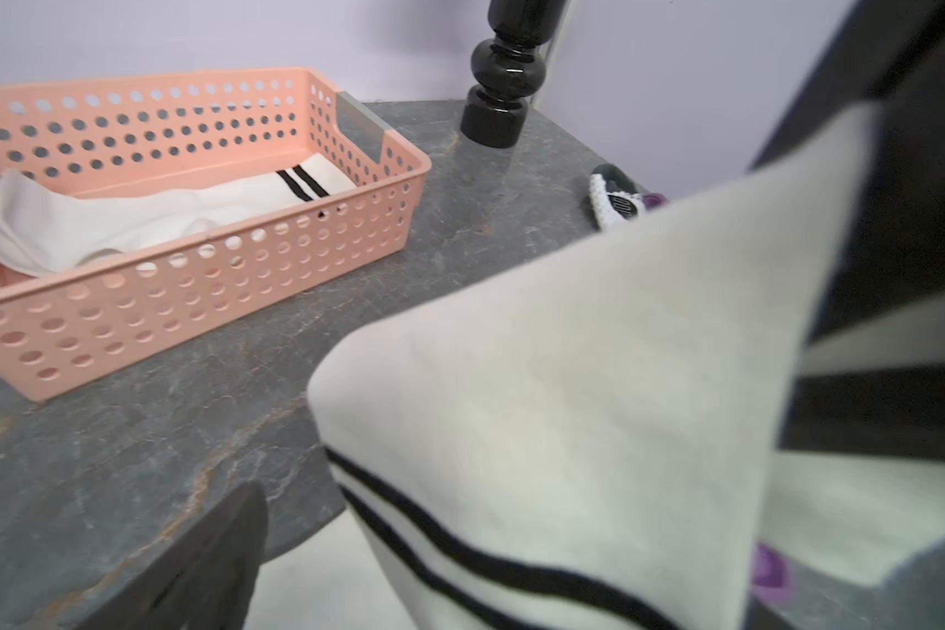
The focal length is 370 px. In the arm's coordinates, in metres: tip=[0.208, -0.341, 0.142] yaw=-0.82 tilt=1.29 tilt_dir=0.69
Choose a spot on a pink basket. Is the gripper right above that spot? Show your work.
Pink basket: pixel (60, 329)
Spot straight below the gripper: (372, 602)
Offset right in the picture ≈ -0.172 m
Offset up in the picture ≈ 0.091 m
Picture right, in the arm's axes = (cos(yaw), sin(yaw)) = (cos(-0.82), sin(-0.82)) = (0.682, -0.731)
Picture up, in the arm's axes = (-sin(yaw), cos(yaw)) = (0.731, 0.682)
Move = offset right × picture right + offset up × picture up = -0.172 × (0.682, -0.731) + 0.091 × (0.731, 0.682) = (-0.051, 0.188) m
Goal = tip + move = (0.208, -0.341) + (-0.051, 0.188) = (0.157, -0.153) m
Distance to move = √((-0.051)² + 0.188²) = 0.195 m
Lined up (within 0.02 m)? 0.195 ≥ 0.02, so no
